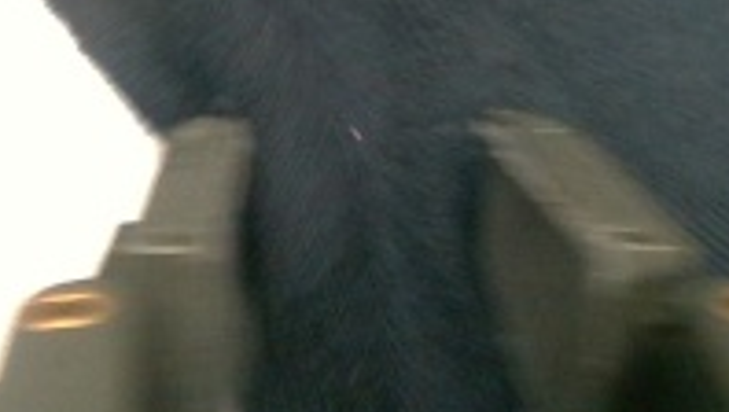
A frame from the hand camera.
[request] I want to know how far the spot at 281,115 is from the camera.
[reply] 9.7 cm
[request] Looking at this photo, what's the depth of the spot at 425,167?
[reply] 9.9 cm
[request] The spot at 679,57 closer than the spot at 627,391? Write 1 for yes and 0 for no.
[reply] 0
[request] Estimate depth: the spot at 127,134.
[reply] 9.5 cm
[request] How far away from the viewer does the spot at 480,134 sit?
[reply] 10.2 cm
[request] How far do you reckon the spot at 127,134 is from the spot at 679,57?
[reply] 7.5 cm
[request] Please tell me the depth of the spot at 439,45 as seen from the camera.
[reply] 10.6 cm
